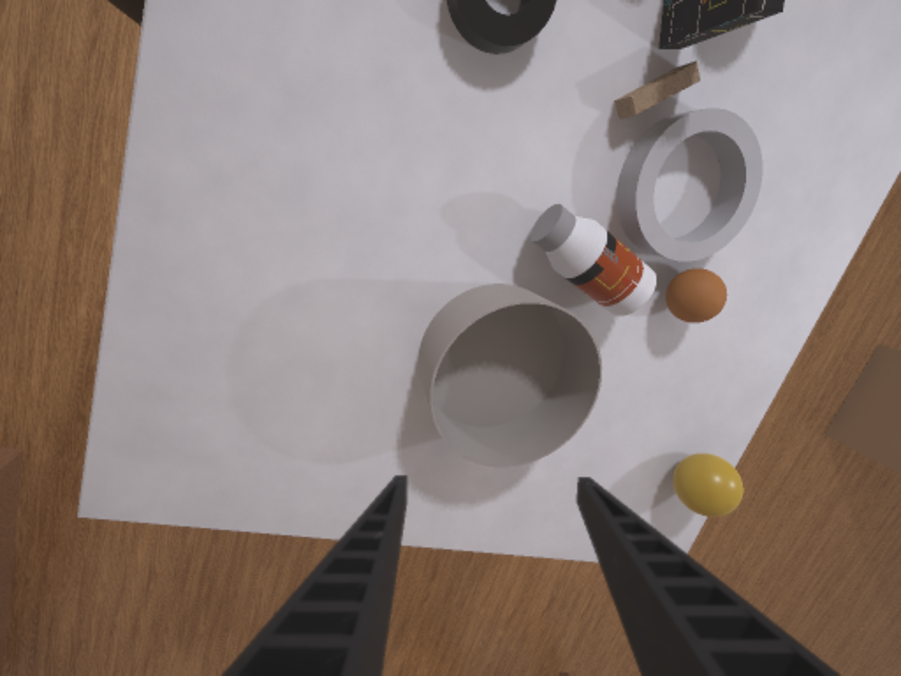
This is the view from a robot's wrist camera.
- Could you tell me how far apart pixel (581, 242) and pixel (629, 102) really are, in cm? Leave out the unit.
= 9.7
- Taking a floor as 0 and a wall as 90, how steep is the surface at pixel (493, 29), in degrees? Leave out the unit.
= 0
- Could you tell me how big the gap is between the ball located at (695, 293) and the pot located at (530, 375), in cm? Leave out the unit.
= 8.4
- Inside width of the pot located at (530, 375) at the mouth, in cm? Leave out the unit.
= 11.9
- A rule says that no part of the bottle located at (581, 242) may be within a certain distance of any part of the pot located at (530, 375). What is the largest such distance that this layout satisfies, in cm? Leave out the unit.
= 2.0
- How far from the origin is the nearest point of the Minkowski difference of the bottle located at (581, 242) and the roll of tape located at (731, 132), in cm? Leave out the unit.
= 1.2
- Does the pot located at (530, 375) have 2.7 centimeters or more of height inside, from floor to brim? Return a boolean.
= True
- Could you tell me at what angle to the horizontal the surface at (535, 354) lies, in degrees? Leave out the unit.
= 0
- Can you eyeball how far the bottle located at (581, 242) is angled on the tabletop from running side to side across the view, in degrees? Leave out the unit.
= 35
